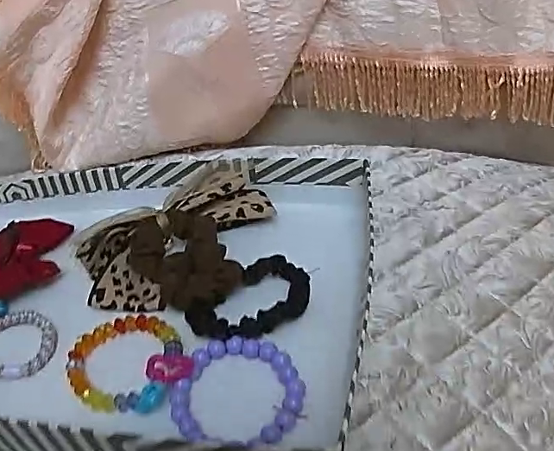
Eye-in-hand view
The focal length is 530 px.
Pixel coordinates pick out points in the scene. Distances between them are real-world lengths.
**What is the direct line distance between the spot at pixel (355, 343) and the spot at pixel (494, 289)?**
approx. 4 inches

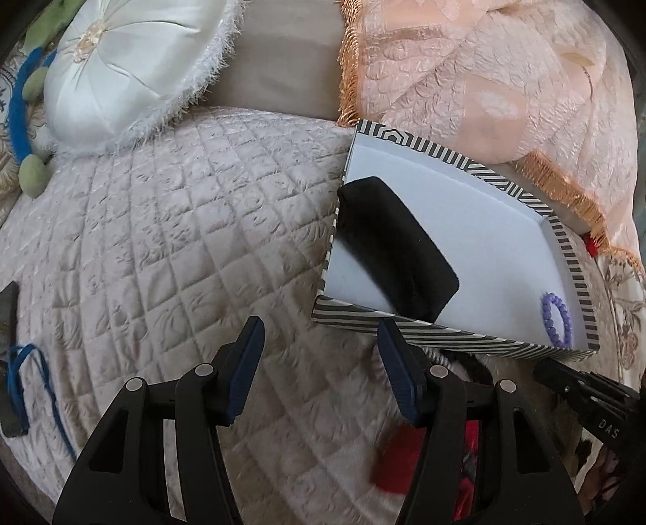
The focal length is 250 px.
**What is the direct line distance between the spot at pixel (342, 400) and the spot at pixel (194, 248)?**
approx. 6 inches

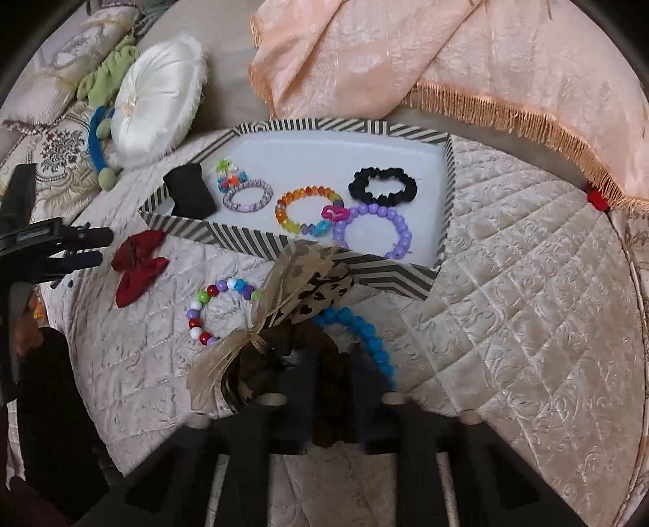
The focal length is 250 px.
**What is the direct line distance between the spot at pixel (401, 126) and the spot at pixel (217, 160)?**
approx. 11 inches

